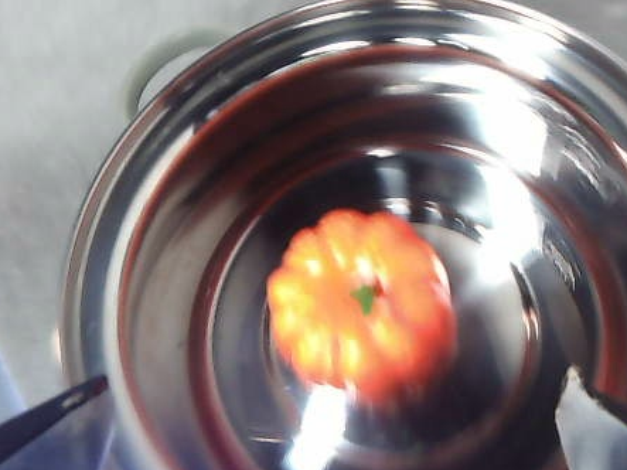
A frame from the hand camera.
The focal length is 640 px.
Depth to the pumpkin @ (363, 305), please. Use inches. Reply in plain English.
The pumpkin @ (363, 305) sits about 10.4 in away.
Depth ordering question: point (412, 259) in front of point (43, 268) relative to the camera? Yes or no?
Yes
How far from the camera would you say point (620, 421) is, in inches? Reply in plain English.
4.1 in or so.
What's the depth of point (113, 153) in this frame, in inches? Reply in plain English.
10.0 in or so.
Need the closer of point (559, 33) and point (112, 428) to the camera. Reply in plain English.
Point (112, 428) is closest.
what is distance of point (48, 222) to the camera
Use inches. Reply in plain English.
Around 16.6 in.
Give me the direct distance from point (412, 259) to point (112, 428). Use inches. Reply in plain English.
The distance is about 7.0 in.
